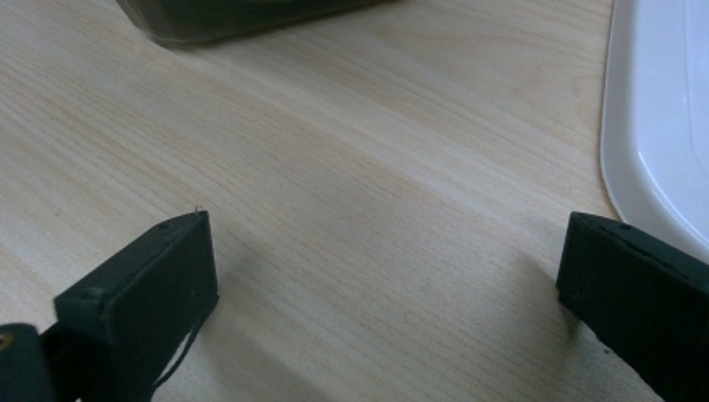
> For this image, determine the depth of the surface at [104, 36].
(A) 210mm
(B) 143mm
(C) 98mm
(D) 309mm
B
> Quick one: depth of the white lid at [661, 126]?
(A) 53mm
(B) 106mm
B
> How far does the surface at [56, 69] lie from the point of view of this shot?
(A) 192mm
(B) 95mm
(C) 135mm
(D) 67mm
C
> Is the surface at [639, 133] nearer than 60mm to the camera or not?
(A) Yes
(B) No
B
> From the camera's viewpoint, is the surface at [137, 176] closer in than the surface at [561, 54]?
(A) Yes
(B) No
A
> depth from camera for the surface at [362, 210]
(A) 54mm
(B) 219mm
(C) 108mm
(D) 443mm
C
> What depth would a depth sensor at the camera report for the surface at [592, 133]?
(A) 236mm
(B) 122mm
B
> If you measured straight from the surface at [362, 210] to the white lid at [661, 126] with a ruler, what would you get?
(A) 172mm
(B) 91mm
B
